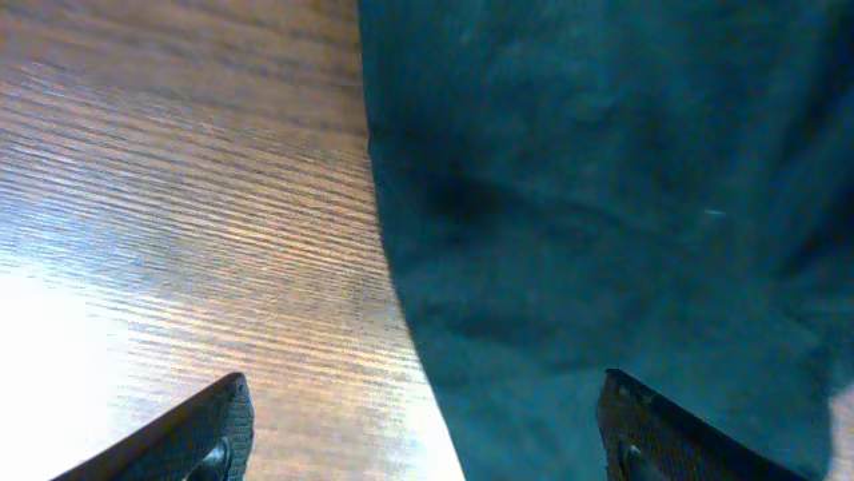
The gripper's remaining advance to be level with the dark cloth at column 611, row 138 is 6cm.
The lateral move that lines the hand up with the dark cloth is 5cm to the right.
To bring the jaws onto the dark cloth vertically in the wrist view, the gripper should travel 4cm up.
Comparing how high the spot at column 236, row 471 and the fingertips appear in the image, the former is lower.
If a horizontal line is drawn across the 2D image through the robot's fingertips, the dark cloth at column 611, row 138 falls above it.
